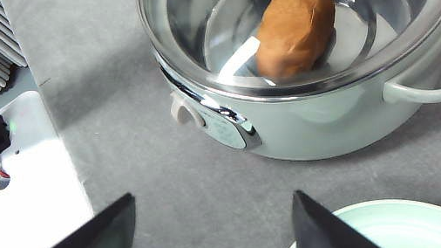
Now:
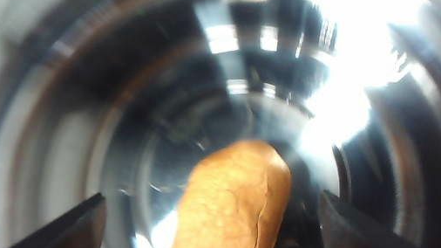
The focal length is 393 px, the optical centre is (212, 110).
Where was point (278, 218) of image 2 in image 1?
[325, 17]
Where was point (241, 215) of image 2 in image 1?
[302, 5]
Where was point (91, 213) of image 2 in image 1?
on the gripper
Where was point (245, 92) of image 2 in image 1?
out of view
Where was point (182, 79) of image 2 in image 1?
out of view
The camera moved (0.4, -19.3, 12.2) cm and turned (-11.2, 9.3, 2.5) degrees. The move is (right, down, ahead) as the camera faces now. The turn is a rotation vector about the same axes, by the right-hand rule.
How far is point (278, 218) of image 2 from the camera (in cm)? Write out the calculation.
Same point in image 1: (325, 17)
Lens distortion: small
With the camera's turn undone = (325, 17) rotated by (11.2, -9.3, -2.5) degrees = (258, -68)
Disparity in y = -68 - 218 = -286 px
Pixels from centre = -68 - 110 = -178 px
Depth = (focal length · move down - pixels from centre · move ahead) / disparity = (393 · (-19.3) - (-178) · 12.2) / (-286) = (-7584.9 - (-2171.6)) / (-286) = -5413.3 / (-286) = 18.9 cm
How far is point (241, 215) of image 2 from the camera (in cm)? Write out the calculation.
Same point in image 1: (302, 5)
Lens distortion: small
With the camera's turn undone = (302, 5) rotated by (11.2, -9.3, -2.5) degrees = (234, -82)
Disparity in y = -82 - 215 = -297 px
Pixels from centre = -82 - 110 = -192 px
Depth = (focal length · move down - pixels from centre · move ahead) / disparity = (393 · (-19.3) - (-192) · 12.2) / (-297) = (-7584.9 - (-2342.4)) / (-297) = -5242.5 / (-297) = 17.7 cm
